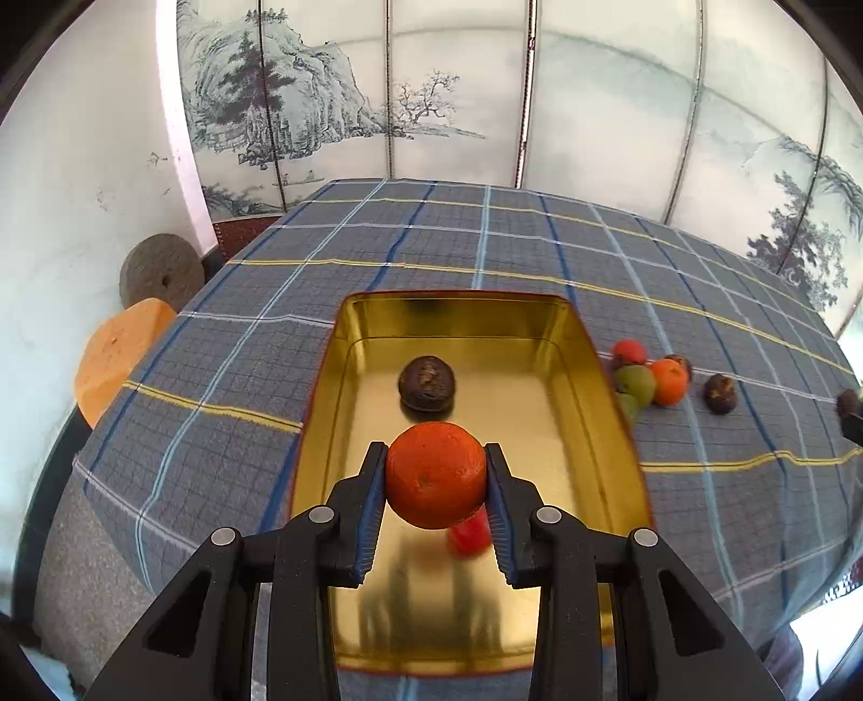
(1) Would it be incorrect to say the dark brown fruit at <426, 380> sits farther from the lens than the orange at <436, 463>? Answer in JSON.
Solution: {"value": "no"}
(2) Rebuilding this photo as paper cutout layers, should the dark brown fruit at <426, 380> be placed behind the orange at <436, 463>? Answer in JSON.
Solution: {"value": "yes"}
